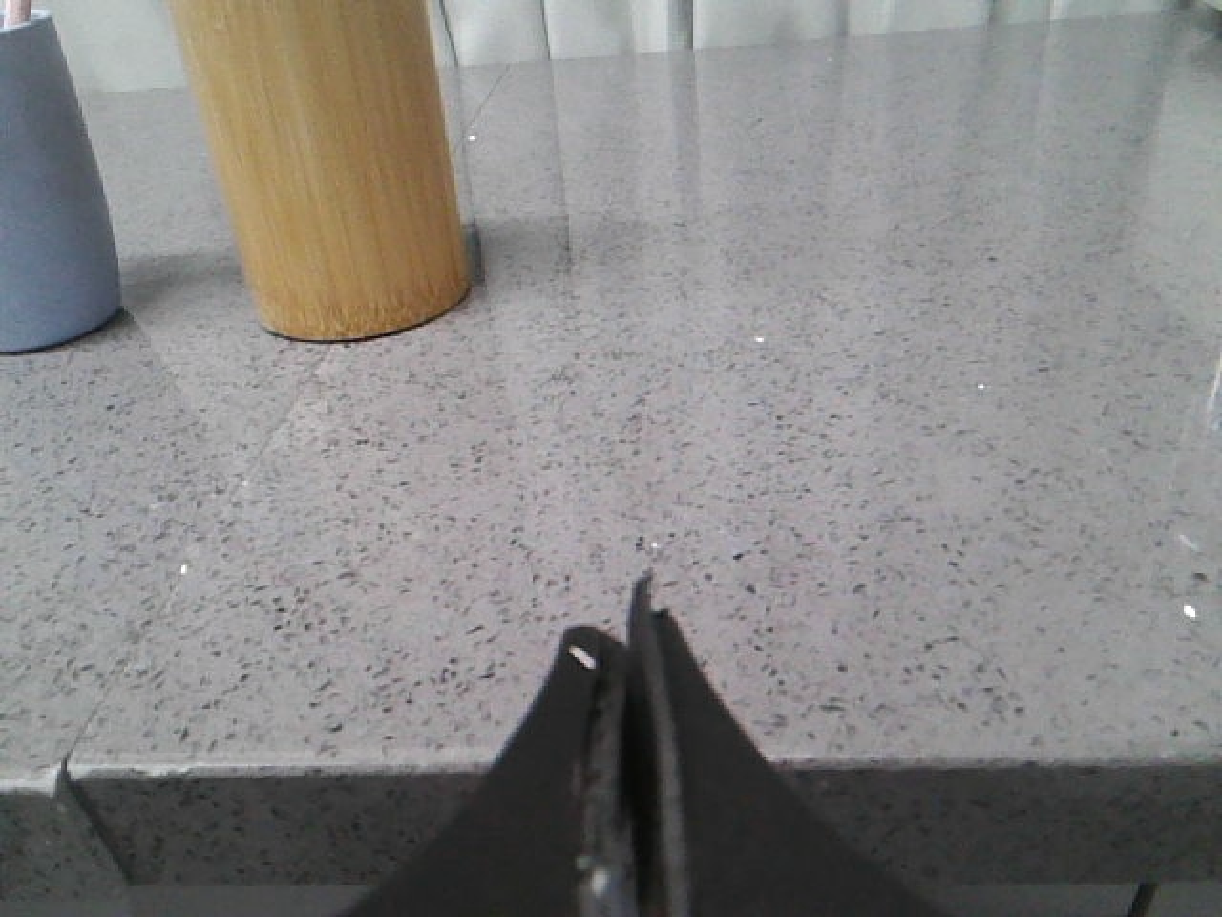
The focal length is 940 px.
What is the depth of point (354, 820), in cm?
18.2
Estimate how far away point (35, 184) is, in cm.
31.9
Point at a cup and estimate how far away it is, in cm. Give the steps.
Pixel: (58, 237)
Edges: (60, 46), (60, 342)
Size in the image = 342 - 46 = 296 px
Physical size ~ 10.3 cm
Distance = focal length * physical size / size in the image = 940 * 10.3 / 296 = 32.7 cm
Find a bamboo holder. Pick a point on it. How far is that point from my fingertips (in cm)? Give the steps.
Where the fingertips would meet: pixel (628, 694), depth ~ 11.7 cm
Bamboo holder: pixel (316, 90), depth ~ 28.7 cm
Ahead = object depth - fingertip depth = 28.7 - 11.7 = 17.0 cm
Right of the fingertips ~ -9.1 cm
Down from the fingertips ~ -13.7 cm
Distance = sqrt(ahead**2 + right**2 + down**2) = sqrt(17.0**2 + (-9.1)**2 + (-13.7)**2) = 23.7 cm
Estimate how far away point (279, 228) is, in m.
0.307
